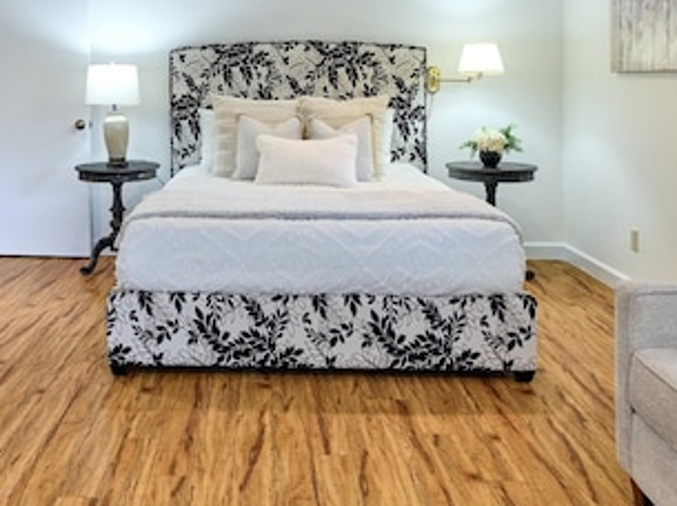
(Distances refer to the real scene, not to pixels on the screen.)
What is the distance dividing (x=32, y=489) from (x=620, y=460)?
65.7 inches

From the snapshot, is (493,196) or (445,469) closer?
(445,469)

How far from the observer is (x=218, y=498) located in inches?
94.8

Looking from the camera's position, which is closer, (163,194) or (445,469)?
(445,469)

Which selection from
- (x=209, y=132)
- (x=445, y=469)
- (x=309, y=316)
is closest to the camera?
(x=445, y=469)

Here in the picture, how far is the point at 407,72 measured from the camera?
5512 mm

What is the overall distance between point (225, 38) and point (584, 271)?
9.17 feet

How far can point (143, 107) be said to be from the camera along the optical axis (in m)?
5.57

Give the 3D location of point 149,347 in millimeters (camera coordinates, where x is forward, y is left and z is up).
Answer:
(3350, 772, -381)

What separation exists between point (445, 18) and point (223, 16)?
149 centimetres

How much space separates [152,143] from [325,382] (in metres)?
2.82

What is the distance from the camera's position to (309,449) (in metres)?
2.76

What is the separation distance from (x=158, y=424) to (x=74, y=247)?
120 inches

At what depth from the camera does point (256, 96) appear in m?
5.44

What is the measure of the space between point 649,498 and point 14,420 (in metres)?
2.05

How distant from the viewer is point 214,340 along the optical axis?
3361 mm

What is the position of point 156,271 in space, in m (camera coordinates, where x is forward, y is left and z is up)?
(3.29, 0.73, -0.07)

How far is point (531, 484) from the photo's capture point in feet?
8.41

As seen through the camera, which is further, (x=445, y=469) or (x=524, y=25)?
(x=524, y=25)

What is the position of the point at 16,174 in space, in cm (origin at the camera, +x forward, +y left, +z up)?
(557, 224, 55)

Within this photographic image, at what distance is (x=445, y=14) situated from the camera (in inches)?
219

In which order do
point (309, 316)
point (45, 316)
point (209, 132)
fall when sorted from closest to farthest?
point (309, 316)
point (45, 316)
point (209, 132)

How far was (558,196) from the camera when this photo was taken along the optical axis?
5831 millimetres
